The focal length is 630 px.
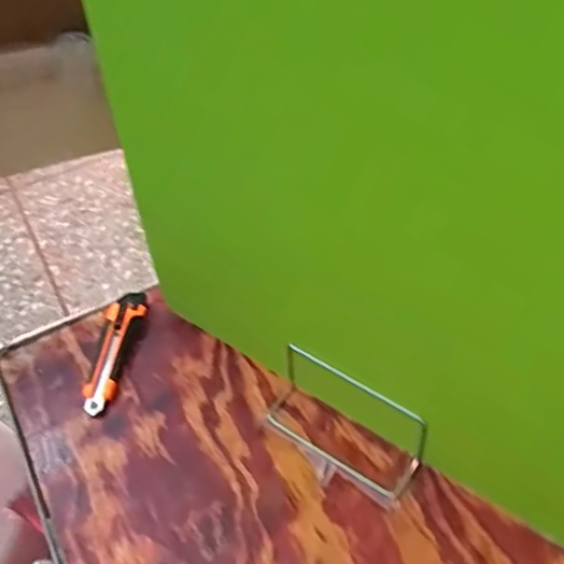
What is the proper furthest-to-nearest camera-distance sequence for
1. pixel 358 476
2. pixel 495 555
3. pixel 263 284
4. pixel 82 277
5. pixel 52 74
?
1. pixel 82 277
2. pixel 263 284
3. pixel 52 74
4. pixel 358 476
5. pixel 495 555

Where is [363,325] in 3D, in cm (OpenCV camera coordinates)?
(13.1, 7.0, 101.8)

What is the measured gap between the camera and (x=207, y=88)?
2.539 feet

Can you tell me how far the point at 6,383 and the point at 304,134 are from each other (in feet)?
1.655

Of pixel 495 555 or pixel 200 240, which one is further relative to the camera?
pixel 200 240

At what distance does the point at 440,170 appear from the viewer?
94.8 cm

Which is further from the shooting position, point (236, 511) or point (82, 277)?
point (82, 277)

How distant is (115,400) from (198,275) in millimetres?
296

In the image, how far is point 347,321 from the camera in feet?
3.333

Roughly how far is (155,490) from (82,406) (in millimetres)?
131

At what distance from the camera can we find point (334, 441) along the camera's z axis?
62.2cm

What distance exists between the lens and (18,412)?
0.666 m

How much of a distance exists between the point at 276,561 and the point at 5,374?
0.364 metres

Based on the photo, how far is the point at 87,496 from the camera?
0.589 meters

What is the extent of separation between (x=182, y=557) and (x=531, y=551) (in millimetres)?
297

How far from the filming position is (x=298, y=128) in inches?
34.58

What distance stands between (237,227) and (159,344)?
10.36 inches

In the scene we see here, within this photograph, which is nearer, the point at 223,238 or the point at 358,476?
the point at 358,476

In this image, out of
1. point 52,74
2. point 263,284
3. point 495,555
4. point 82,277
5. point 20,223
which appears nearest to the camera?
point 495,555

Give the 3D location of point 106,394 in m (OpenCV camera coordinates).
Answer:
(-0.186, 0.119, 0.665)

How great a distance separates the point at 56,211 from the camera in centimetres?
186.4

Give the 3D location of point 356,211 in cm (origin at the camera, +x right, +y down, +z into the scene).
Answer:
(11.5, -10.9, 96.2)

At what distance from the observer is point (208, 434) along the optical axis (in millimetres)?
631
